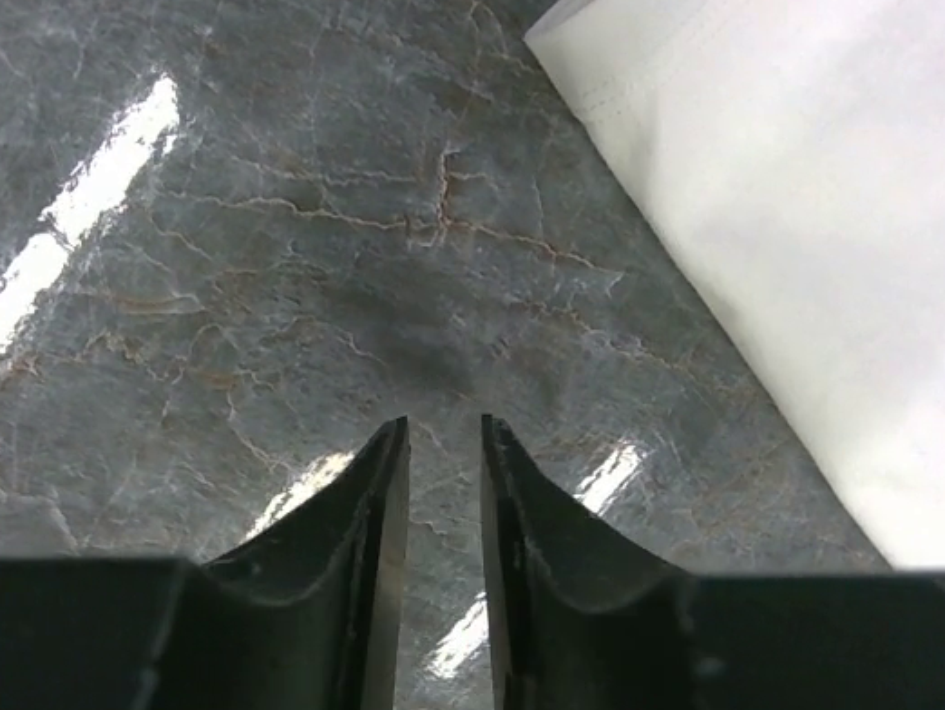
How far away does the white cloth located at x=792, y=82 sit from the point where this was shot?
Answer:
15.7 cm.
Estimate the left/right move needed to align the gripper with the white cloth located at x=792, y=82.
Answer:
7.8 cm to the right.
